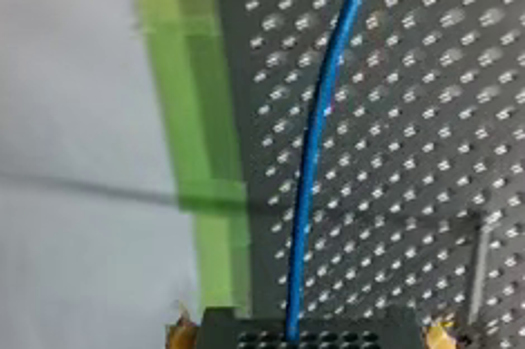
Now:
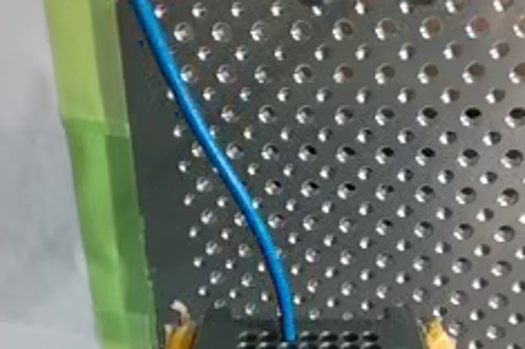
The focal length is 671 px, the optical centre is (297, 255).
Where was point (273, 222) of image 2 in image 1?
out of view
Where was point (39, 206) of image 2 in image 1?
out of view
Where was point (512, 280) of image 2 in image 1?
out of view
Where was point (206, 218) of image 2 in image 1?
out of view
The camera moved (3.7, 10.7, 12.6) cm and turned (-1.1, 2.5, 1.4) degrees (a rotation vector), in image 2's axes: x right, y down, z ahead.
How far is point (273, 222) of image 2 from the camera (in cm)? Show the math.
In image 1: out of view, so can't triangulate
Depth by eye ≈ 37.4 cm
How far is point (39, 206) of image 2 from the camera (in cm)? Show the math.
In image 1: out of view, so can't triangulate
Depth by eye ≈ 41.4 cm
